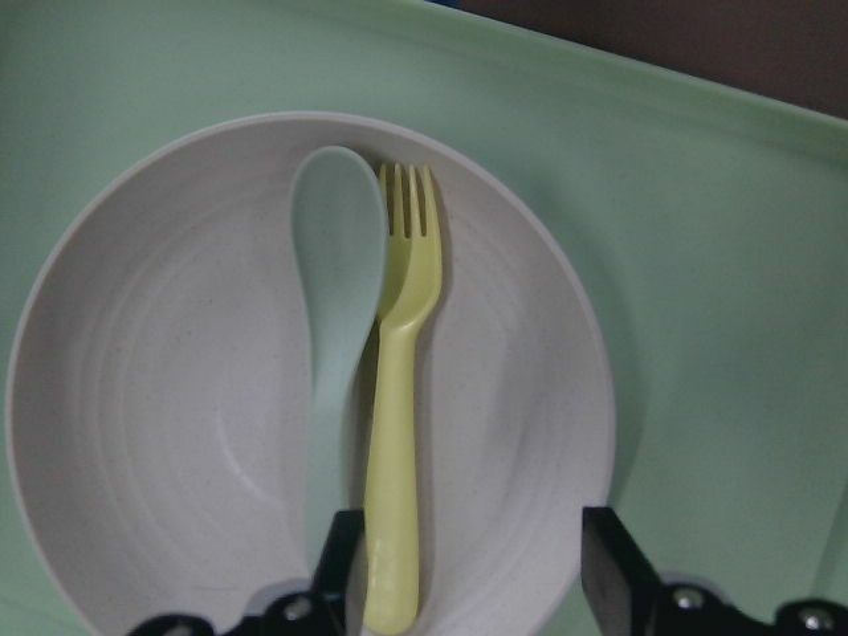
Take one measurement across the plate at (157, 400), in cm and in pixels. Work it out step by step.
Actual size ≈ 19.4 cm
Edge pixels: (12, 372), (608, 375)
Size in the image = √((608 - 12)² + (375 - 372)²) = 596 px
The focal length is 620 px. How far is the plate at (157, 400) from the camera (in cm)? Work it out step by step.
Distance = focal length · actual size / size in the image = 620 · 19.4 / 596 = 20.2 cm
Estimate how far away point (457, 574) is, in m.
0.214
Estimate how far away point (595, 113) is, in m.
0.220
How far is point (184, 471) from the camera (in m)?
0.223
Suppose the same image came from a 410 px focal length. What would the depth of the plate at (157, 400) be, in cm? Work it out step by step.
Distance = focal length · actual size / size in the image = 410 · 19.4 / 596 = 13.3 cm
